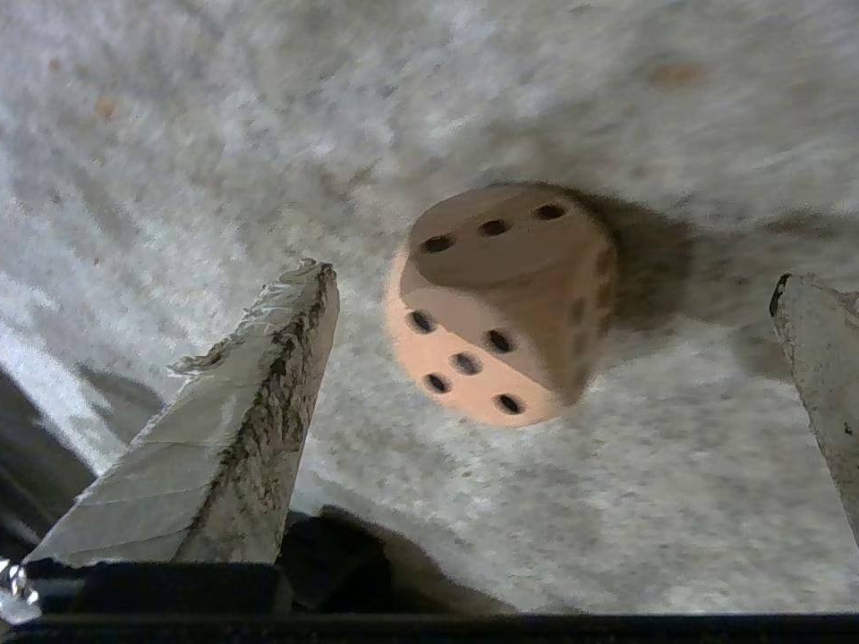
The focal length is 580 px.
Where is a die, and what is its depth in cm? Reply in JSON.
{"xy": [503, 266], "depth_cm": 13.5}
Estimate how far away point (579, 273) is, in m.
0.140
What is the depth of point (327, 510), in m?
0.394
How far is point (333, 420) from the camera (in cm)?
30.6
